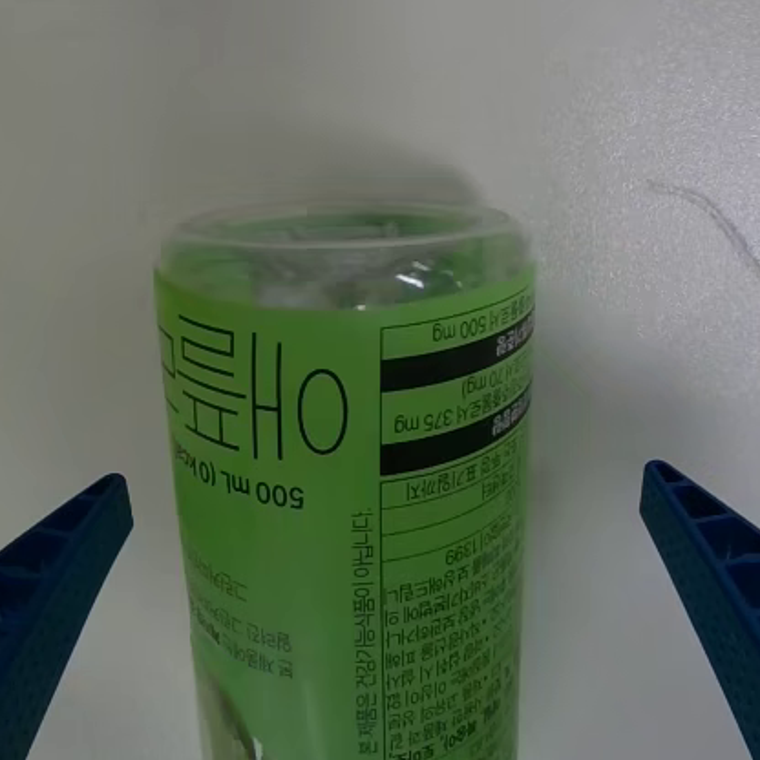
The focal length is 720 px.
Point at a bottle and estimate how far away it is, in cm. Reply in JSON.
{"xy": [348, 517], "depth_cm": 10.1}
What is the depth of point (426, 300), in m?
0.096
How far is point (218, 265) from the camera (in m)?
0.105
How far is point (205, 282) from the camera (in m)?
0.103
